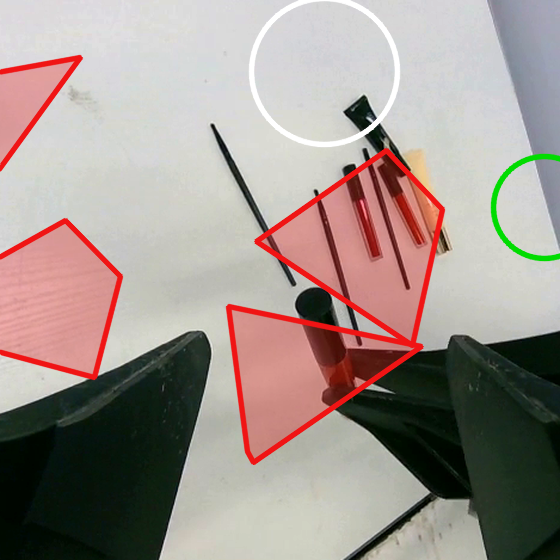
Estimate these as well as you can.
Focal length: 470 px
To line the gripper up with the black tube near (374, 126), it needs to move 3.5 cm right.
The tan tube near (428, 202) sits 54.2 cm from the camera.
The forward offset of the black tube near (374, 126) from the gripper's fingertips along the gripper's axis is 37.9 cm.
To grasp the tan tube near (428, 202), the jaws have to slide right.
